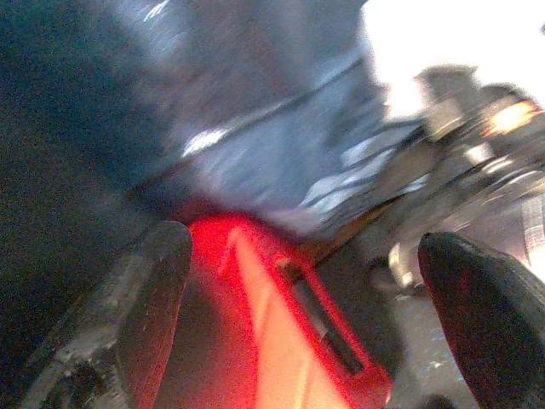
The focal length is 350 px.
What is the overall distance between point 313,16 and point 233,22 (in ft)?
0.20

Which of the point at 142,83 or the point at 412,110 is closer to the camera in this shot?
the point at 142,83

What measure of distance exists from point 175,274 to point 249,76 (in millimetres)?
202

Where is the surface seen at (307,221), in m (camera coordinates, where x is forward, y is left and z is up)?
(0.499, -0.048, -0.027)

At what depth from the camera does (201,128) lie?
271 mm

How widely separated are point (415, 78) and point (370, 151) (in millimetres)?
97

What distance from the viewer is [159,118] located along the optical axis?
9.69 inches

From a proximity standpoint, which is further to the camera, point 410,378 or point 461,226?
point 410,378

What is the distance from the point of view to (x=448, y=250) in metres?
0.09

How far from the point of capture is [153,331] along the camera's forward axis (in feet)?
0.24

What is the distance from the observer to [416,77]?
1.186 ft

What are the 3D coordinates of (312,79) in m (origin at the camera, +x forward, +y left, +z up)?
(0.288, -0.031, 0.101)

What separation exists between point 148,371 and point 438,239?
76 mm

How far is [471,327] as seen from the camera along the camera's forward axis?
0.08m

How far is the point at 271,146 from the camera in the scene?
0.32 meters

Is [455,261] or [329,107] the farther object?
[329,107]

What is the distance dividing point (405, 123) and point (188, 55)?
11.49 inches

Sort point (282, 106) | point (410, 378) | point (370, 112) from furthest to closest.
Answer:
point (410, 378), point (370, 112), point (282, 106)

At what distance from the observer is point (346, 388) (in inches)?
11.96

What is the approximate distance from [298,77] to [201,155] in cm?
10.2

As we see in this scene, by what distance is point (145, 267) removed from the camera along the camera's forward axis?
0.236ft

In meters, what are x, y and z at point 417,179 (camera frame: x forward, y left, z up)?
(0.503, -0.208, 0.033)

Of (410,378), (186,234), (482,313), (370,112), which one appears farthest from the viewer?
(410,378)
